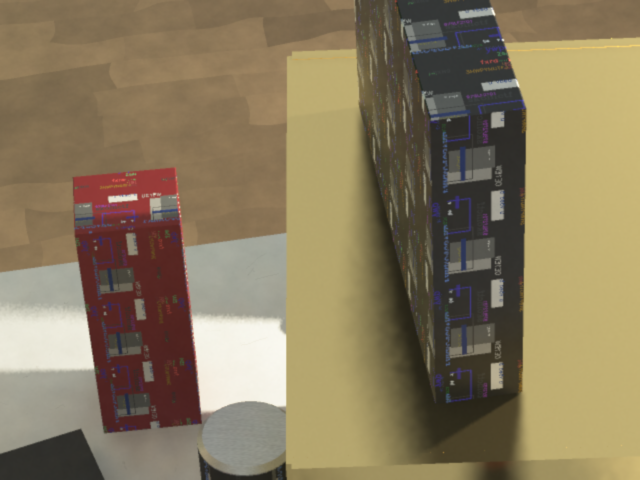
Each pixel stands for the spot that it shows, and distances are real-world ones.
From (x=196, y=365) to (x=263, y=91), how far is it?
58.48 inches

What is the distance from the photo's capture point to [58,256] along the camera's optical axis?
3162 millimetres

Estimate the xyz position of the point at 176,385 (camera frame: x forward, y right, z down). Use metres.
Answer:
(1.912, -0.112, 0.113)

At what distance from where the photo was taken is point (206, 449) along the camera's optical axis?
1772 millimetres

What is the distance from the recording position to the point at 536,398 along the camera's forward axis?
4.788ft

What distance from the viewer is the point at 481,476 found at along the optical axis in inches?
56.31

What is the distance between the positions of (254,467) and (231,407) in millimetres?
63

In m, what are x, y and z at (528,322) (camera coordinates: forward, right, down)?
(1.508, 0.128, 0.051)

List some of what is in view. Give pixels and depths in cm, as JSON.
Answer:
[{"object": "box", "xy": [137, 299], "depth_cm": 184.9}]

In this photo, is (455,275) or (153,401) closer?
(455,275)

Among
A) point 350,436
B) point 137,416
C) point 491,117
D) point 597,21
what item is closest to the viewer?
point 491,117

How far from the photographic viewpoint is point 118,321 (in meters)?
1.862

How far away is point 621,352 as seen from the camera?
4.872 feet

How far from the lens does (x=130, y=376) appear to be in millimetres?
1901

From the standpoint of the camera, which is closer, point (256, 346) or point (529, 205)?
point (529, 205)

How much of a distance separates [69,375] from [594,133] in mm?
552

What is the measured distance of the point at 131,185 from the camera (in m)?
1.838

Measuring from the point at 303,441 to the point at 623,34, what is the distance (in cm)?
210.4
